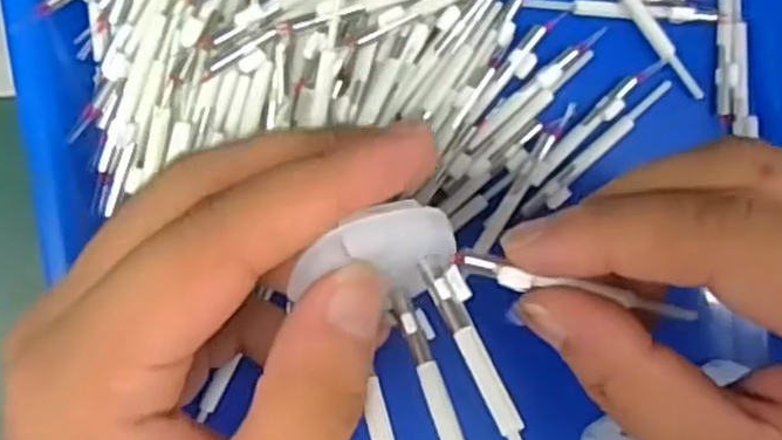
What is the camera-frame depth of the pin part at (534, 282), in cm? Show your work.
Opposite edges: (455, 259), (697, 318)
True span across the view: about 6.0 cm
Apparent span = sqrt((697 - 455)^2 + (318 - 259)^2) = 249 px
Focal length: about 820 px
Distance from the camera = focal length * true span / apparent span = 820 * 6.0 / 249 = 19.8 cm
